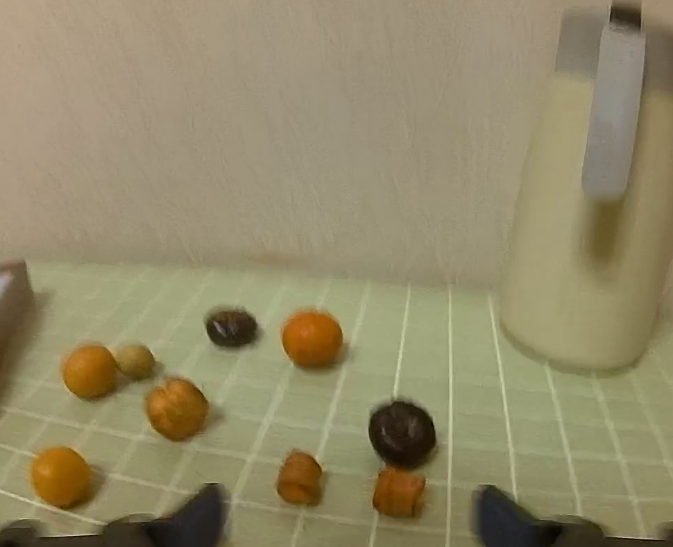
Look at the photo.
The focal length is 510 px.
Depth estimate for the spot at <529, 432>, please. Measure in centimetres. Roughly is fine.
31 centimetres
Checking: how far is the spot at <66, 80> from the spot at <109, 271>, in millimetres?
224 millimetres
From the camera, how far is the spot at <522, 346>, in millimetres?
395 millimetres
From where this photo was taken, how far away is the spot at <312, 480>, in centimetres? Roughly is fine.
25 centimetres
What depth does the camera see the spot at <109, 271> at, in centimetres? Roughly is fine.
53 centimetres
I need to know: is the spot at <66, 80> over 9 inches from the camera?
Yes
